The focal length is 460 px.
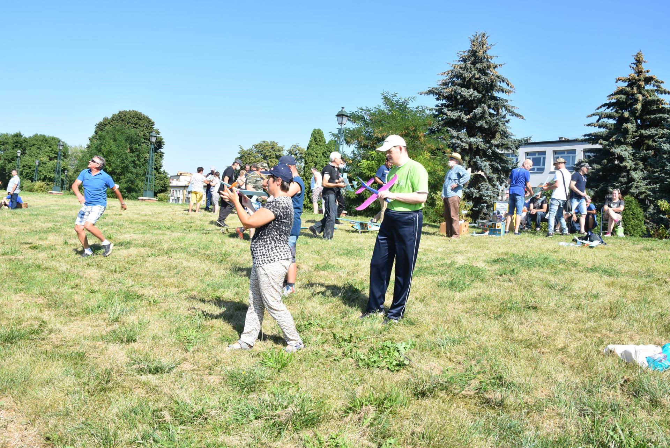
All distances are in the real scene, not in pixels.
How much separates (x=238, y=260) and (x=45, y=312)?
362cm

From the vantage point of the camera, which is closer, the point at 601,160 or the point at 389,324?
the point at 389,324

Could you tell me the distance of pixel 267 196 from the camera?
15.3ft

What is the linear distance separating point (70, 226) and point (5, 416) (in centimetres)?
1163

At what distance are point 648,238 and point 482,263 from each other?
8030 millimetres

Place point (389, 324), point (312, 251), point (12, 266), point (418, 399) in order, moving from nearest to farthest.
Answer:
point (418, 399) → point (389, 324) → point (12, 266) → point (312, 251)

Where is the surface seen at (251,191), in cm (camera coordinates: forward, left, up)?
(460, 83, 32)

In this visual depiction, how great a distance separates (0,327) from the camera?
15.4ft

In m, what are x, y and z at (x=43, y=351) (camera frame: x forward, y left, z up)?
(4.25, 2.67, -1.16)

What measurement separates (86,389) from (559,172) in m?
13.0

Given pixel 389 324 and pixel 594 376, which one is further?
pixel 389 324

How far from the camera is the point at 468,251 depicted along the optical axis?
10.2 m

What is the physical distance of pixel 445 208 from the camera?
1270 centimetres

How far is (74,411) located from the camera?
315 centimetres

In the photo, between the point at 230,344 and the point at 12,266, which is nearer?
the point at 230,344

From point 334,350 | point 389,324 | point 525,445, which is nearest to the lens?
point 525,445

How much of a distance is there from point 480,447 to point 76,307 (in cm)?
488

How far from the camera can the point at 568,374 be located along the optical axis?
12.6 ft

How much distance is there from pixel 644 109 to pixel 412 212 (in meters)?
29.5

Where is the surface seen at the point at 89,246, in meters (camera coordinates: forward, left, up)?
(9.55, 5.04, -0.46)

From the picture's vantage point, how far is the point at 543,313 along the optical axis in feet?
18.5

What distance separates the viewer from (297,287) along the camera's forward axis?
22.2ft

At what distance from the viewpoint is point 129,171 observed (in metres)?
52.8
